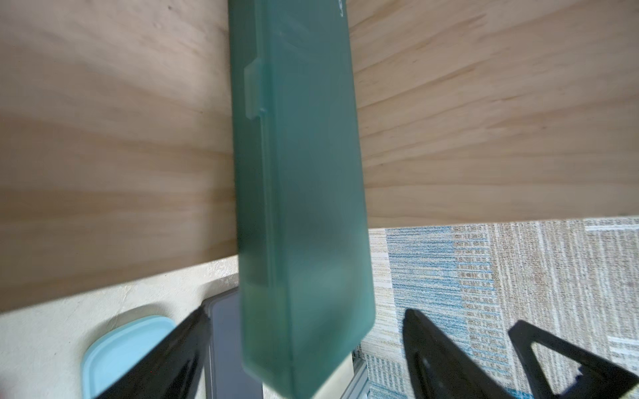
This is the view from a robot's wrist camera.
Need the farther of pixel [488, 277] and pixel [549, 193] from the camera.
Pixel [488, 277].
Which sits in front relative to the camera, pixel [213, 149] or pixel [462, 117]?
Pixel [213, 149].
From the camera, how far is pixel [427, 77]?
11.5 centimeters.
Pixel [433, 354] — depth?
7.7 centimeters.
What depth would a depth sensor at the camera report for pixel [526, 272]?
42.1 centimeters.
